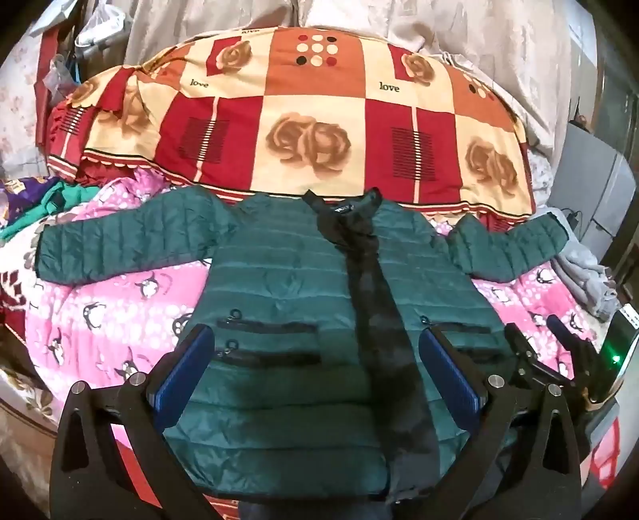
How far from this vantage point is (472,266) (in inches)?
16.17

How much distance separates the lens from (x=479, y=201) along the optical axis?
553mm

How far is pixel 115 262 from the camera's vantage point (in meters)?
0.311

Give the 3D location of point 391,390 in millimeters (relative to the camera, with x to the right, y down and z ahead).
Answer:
(68, 115, 192)

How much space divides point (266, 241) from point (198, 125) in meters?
0.419

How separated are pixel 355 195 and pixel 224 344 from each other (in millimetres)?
452

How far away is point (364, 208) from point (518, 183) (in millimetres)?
499

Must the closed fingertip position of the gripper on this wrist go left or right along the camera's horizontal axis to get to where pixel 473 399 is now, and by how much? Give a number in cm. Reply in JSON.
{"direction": "right", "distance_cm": 5.2}

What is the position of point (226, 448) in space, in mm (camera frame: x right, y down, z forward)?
(-75, 156, 152)

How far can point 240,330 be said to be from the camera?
25.3 centimetres

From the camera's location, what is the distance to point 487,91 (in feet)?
1.646

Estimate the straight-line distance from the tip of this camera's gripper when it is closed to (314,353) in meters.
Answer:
0.120

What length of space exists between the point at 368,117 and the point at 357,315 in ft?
1.648

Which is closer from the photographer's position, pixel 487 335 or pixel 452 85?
pixel 487 335

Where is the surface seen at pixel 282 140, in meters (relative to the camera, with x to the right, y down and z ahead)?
(-0.082, -0.295, 0.542)

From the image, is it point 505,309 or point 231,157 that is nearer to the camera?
point 505,309

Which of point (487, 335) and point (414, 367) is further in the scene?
point (487, 335)

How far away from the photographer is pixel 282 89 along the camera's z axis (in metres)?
0.516

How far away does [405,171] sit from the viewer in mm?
555

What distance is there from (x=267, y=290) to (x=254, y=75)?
1.881ft

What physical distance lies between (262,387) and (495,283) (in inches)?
20.29

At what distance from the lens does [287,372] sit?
21.6 centimetres

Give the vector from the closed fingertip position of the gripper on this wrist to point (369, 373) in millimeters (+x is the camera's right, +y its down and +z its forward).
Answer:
(51, 70, 81)

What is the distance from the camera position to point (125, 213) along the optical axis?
36.6 cm

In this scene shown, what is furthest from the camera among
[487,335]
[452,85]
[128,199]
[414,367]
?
[452,85]

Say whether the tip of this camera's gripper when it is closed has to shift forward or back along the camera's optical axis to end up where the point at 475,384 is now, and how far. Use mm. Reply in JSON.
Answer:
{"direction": "back", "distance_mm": 67}

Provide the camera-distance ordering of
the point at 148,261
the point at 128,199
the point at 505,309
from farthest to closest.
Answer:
the point at 128,199
the point at 505,309
the point at 148,261
